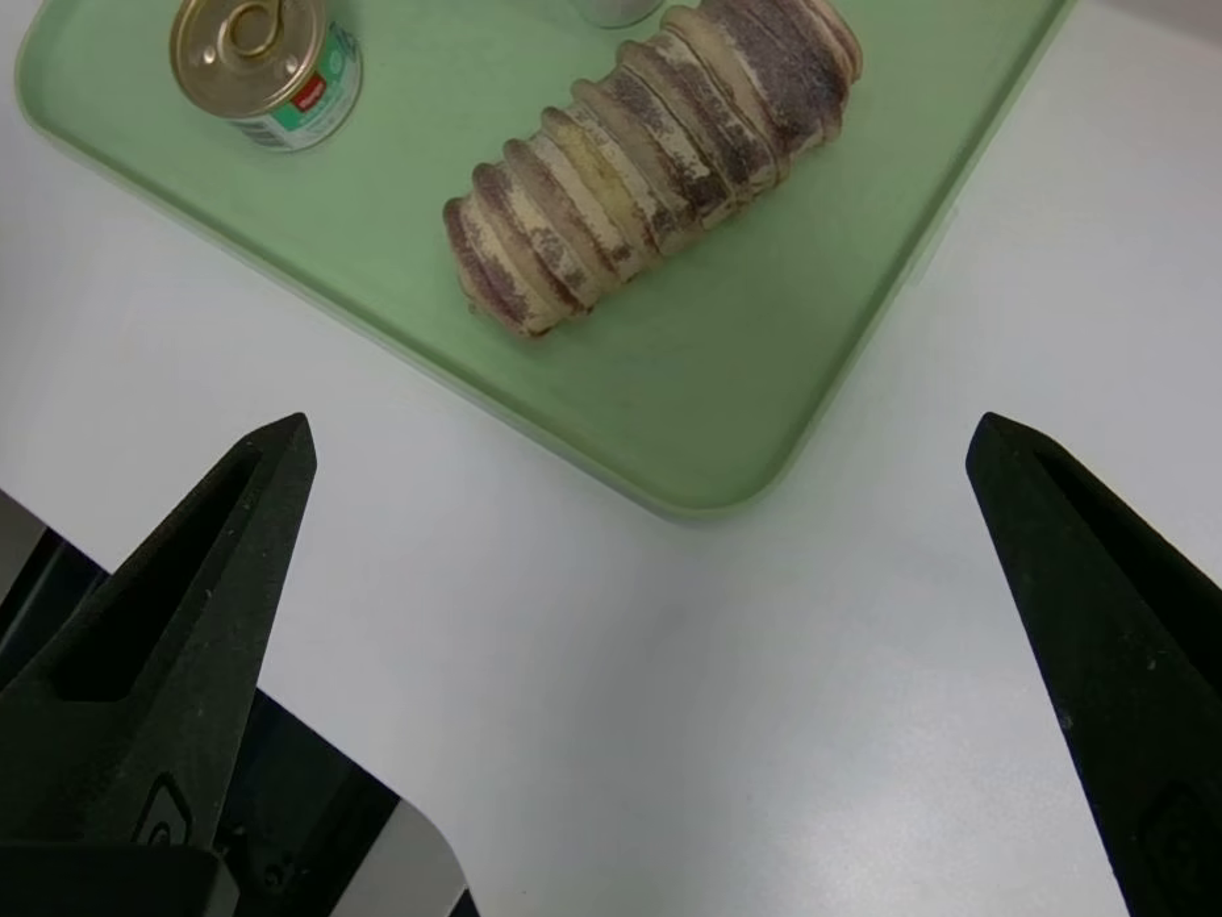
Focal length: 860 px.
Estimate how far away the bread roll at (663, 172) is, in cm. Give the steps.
True size ≈ 6.2 cm
Opposite edges: (597, 79), (707, 232)
Size in the image = √((707 - 597)² + (232 - 79)²) = 188 px
Distance from the camera = focal length × true size / size in the image = 860 × 6.2 / 188 = 28.4 cm
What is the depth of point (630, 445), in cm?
30.9
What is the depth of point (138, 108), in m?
0.371
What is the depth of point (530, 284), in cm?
28.7
